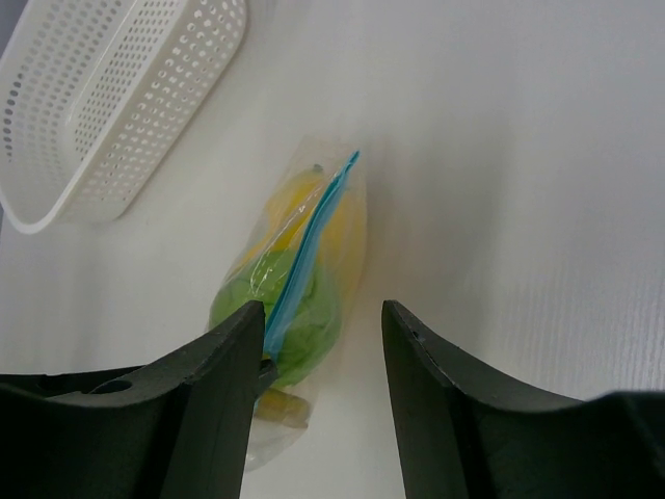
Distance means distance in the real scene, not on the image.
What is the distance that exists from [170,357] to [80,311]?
1.617 feet

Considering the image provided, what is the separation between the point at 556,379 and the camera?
24.4cm

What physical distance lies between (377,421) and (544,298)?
5.71 inches

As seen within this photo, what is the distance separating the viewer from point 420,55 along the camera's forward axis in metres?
0.303

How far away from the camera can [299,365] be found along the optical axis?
0.196 m

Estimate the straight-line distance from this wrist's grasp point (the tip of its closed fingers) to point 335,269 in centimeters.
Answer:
7.5

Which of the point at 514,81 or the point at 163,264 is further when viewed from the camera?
the point at 163,264

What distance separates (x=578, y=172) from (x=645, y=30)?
0.285 ft

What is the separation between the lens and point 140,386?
2.88 inches

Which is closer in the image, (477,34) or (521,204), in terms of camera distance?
(521,204)

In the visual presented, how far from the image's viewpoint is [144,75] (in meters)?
0.334

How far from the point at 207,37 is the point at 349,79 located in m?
0.134

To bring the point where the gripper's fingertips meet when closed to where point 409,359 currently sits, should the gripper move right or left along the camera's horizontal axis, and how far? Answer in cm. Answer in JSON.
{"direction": "right", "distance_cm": 2.3}

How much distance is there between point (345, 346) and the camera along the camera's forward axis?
0.316 metres

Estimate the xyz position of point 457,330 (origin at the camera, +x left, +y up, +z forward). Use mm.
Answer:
(-85, -52, 275)

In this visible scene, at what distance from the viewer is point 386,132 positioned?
1.026 ft

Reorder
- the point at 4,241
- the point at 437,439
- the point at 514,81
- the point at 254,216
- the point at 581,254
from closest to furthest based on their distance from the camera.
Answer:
the point at 437,439, the point at 581,254, the point at 514,81, the point at 254,216, the point at 4,241

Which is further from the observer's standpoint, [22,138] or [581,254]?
[22,138]

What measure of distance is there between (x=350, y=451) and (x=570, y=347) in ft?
0.565

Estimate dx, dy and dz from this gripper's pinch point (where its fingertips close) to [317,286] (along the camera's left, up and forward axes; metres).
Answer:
(0.004, 0.004, 0.049)

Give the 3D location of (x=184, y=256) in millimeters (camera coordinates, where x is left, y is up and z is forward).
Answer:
(151, -3, 414)

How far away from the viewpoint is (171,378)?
7.8 centimetres

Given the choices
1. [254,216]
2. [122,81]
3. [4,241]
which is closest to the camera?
[254,216]

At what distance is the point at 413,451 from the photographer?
0.099 meters

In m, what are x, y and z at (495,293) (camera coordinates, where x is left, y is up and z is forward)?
(-0.106, -0.027, 0.265)

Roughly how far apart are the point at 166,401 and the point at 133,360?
43.3 cm

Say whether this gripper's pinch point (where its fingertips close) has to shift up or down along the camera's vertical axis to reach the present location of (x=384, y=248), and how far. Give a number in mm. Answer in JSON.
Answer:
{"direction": "up", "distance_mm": 23}
